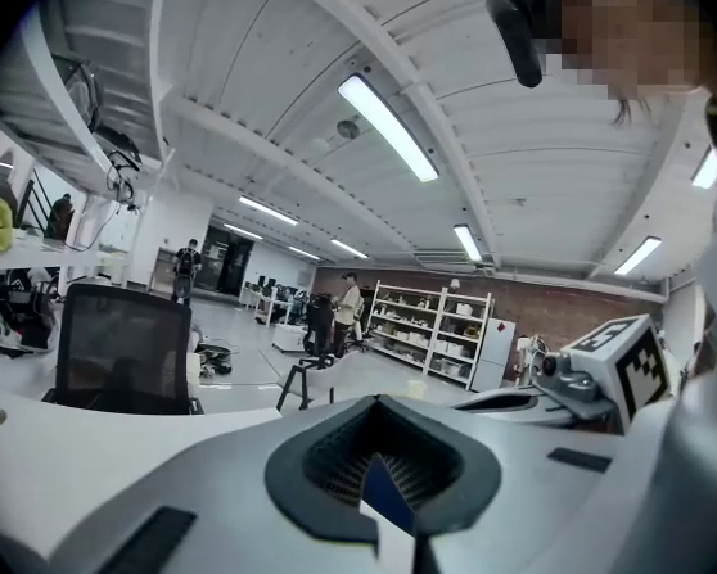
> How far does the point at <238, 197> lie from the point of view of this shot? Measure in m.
3.81 meters.
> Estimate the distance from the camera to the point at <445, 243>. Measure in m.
3.92 meters.
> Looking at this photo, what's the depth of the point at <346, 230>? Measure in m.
4.81 meters.
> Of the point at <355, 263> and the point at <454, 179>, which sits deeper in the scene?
The point at <355, 263>.
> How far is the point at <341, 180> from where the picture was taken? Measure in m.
2.86 meters.
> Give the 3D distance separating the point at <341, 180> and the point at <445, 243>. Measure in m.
2.49 meters.
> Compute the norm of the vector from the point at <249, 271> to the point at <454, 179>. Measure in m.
5.32 meters.
